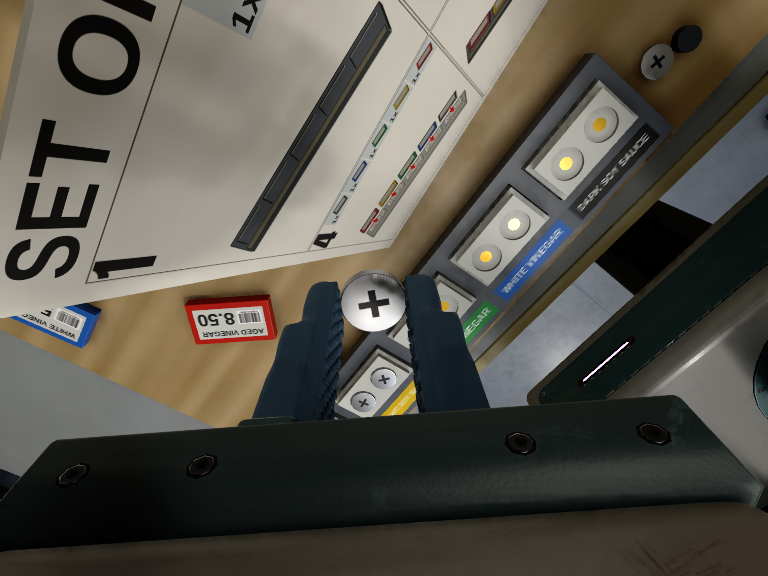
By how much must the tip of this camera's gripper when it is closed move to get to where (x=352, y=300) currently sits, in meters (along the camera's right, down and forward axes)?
(-0.008, -0.001, -0.004)

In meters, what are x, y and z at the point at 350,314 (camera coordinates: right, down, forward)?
(-0.012, 0.010, 0.162)

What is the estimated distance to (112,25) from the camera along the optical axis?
0.339 feet

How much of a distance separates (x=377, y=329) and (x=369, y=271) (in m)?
0.023

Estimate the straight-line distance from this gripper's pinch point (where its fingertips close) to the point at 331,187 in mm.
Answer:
98

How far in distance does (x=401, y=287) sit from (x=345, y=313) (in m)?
0.023

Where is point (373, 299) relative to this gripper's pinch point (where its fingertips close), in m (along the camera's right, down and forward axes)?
(0.000, -0.001, -0.004)

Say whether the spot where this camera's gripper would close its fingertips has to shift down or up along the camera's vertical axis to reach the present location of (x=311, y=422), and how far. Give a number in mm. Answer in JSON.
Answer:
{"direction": "down", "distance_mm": 18}

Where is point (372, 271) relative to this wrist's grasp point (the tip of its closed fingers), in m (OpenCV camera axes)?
(0.000, -0.011, -0.007)

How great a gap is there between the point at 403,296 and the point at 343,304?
0.073 ft

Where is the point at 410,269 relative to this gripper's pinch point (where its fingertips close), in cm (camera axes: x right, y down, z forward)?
(2.9, -2.2, 24.4)

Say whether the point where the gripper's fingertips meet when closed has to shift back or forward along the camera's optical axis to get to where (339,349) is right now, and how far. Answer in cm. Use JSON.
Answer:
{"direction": "back", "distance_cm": 1.8}

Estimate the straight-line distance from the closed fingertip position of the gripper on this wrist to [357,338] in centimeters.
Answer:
28.1

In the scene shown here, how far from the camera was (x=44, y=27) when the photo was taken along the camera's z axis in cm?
9.3

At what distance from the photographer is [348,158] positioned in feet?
0.759

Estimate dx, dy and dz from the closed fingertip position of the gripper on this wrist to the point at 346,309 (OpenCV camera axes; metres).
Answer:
(-0.010, 0.003, -0.003)

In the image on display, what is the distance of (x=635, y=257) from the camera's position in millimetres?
793

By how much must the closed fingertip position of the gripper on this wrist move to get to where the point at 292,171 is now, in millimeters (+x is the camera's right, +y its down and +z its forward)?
(-38, -58, 35)

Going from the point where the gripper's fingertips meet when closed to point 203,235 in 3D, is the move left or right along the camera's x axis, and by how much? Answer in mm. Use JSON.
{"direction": "left", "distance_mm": 70}

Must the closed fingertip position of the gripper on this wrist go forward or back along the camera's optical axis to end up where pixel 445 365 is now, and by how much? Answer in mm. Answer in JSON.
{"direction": "back", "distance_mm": 56}
